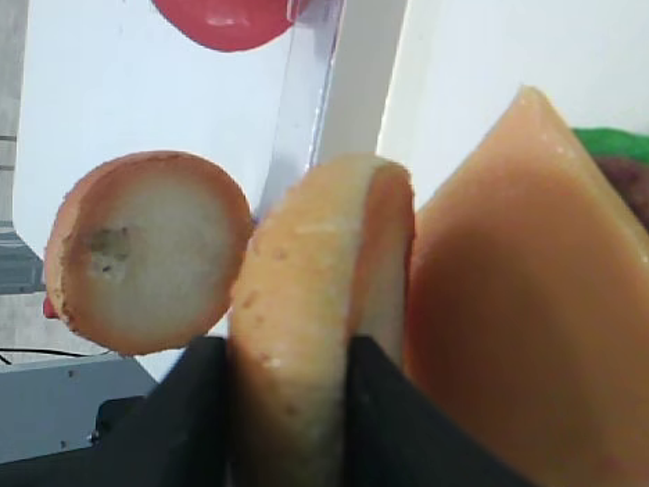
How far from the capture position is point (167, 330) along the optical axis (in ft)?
1.01

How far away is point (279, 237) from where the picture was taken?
11.5cm

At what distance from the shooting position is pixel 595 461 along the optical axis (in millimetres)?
143

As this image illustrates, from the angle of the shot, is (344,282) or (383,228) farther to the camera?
(383,228)

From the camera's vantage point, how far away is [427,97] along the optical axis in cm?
25.6

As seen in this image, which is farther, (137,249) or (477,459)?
(137,249)

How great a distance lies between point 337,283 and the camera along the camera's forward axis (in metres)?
0.11

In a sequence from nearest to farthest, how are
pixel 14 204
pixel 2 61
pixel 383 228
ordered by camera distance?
pixel 383 228, pixel 14 204, pixel 2 61

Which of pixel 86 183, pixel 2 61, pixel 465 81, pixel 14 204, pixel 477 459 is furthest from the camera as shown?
pixel 2 61

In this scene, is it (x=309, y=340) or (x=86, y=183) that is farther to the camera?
(x=86, y=183)

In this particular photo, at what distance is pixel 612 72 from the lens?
0.20 metres

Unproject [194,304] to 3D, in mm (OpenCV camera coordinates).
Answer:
(-61, 29, 315)

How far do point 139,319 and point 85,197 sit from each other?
61 mm

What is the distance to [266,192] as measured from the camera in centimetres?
33.5

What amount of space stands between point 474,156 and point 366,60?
4.17 inches

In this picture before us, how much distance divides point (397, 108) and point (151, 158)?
105 millimetres

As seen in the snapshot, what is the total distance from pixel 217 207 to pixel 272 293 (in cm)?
20.6

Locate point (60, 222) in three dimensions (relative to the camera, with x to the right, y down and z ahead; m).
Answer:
(-0.109, -0.009, 0.274)

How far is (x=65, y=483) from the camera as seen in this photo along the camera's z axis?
0.236 ft

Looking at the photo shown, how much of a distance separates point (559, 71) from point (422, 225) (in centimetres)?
7.5

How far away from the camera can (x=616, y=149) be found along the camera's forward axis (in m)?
0.17

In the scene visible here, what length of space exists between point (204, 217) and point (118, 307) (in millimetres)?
55

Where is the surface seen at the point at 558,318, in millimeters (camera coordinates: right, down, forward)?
(50, 16, 149)
